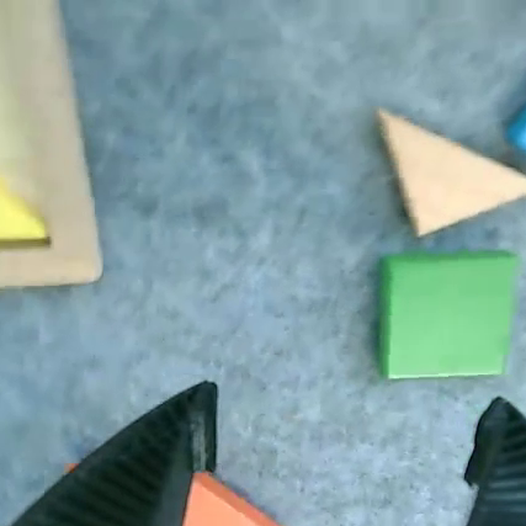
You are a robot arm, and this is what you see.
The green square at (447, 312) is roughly 3.6 cm across.
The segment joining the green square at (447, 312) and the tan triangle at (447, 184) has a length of 3.5 cm.
